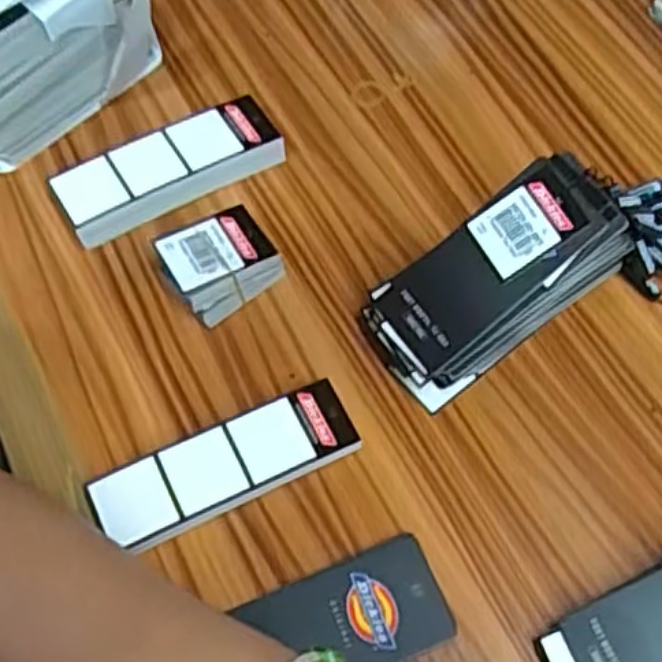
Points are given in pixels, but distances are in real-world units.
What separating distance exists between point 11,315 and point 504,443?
26.2 cm

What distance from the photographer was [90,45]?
500 mm

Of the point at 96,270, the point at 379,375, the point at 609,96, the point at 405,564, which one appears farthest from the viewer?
the point at 609,96

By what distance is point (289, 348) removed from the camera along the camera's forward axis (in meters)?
0.443

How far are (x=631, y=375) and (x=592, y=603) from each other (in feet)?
0.416

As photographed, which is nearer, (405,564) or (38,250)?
(405,564)

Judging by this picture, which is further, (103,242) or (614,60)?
(614,60)

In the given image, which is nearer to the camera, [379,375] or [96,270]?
[379,375]

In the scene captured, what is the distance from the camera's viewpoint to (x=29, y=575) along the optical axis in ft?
0.981

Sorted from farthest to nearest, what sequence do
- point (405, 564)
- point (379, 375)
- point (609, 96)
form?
point (609, 96) → point (379, 375) → point (405, 564)

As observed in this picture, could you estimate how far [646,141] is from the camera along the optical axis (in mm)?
516

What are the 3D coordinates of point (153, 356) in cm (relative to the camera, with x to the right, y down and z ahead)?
(-8.9, 1.4, 45.5)

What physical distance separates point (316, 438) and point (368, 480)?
3.3 cm

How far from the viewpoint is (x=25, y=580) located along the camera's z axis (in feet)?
0.976

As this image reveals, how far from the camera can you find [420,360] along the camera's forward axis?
0.410 meters

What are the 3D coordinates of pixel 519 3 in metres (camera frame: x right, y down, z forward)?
(0.127, -0.218, 0.575)

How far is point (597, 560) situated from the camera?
38.4cm

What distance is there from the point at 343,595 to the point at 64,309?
0.698 ft

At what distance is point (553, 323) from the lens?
1.459ft

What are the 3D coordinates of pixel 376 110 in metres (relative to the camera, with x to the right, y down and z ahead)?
(0.030, -0.135, 0.536)

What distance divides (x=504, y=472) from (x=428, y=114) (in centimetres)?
23.7

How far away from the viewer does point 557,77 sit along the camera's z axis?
547 millimetres

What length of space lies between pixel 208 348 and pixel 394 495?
0.126m
